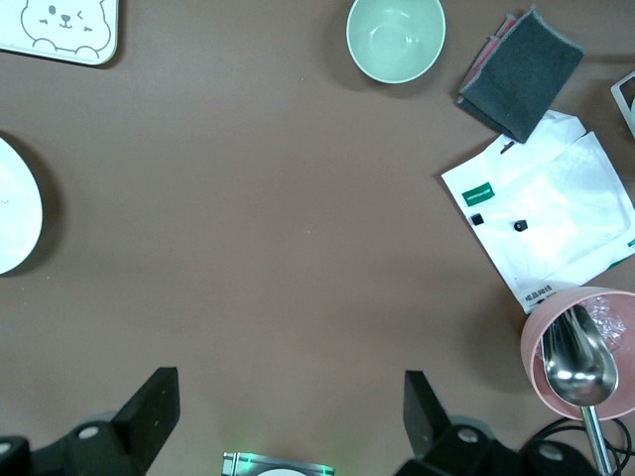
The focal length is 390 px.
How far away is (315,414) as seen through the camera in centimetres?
64.4

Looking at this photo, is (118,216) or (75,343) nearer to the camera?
(118,216)

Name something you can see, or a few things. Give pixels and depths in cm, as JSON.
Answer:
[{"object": "metal spoon", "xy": [577, 362], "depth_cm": 54.0}]

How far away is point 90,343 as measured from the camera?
615mm

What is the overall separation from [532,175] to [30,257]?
0.76 meters

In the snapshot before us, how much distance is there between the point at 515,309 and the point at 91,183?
2.199 ft

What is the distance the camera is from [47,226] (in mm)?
570

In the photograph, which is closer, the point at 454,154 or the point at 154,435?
the point at 154,435

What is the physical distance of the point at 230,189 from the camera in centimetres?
55.7

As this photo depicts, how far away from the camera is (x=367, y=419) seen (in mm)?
647

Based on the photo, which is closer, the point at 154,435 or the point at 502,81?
the point at 154,435

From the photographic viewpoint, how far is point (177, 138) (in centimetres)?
54.1

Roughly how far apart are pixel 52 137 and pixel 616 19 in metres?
0.79

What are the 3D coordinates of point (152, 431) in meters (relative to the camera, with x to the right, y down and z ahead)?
(-0.055, 0.064, 0.126)

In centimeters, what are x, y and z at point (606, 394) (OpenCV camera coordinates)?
(39.7, 21.4, 52.6)

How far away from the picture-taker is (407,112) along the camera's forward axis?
1.748 ft

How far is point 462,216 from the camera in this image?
567 millimetres

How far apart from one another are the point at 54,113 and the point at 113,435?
1.899ft
